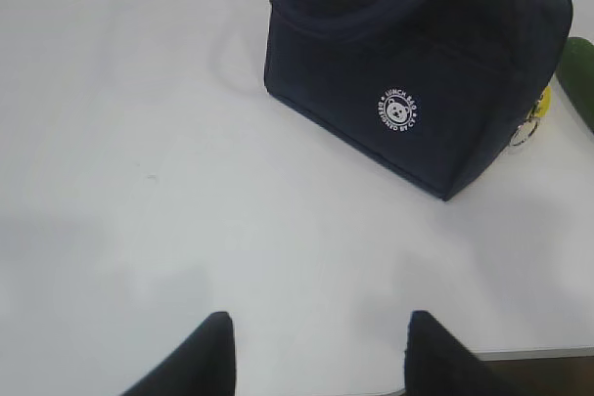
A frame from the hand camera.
claw alignment to the lunch bag seen at (428, 83) (centimetres) = 7.5 to the right / 4.1 up
the lunch bag seen at (428, 83) approach depth from the gripper tips (centimetres) = 24.0
the small white logo seen at (395, 107) depth along approach from the gripper tips (centimetres) = 26.2
Up/down (gripper camera) from the tool axis to the small white logo seen at (395, 107) = up
